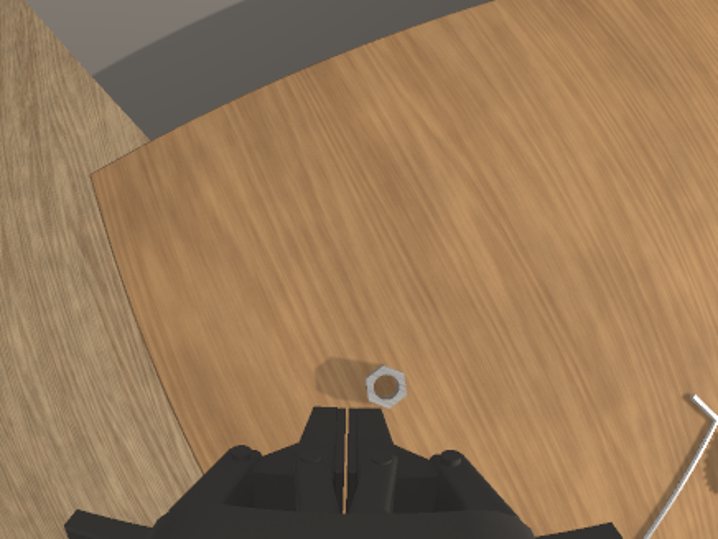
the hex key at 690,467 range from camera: 186 mm
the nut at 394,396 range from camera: 186 mm
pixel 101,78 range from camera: 302 mm
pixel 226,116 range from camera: 212 mm
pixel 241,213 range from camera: 204 mm
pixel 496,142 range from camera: 213 mm
